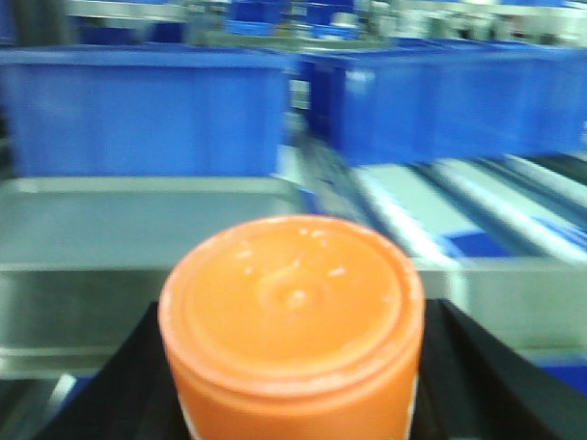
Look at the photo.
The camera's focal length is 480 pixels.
camera-nearest of the steel tray at (129, 228) and the orange capacitor at (293, 325)	The orange capacitor.
3D distance between the orange capacitor at (293, 325) and pixel (160, 87)	0.526 m.
pixel (475, 435) distance to camera	0.093 m.
pixel (97, 108) z distance from camera	0.556 m.
pixel (429, 384) camera depth	0.100 m.
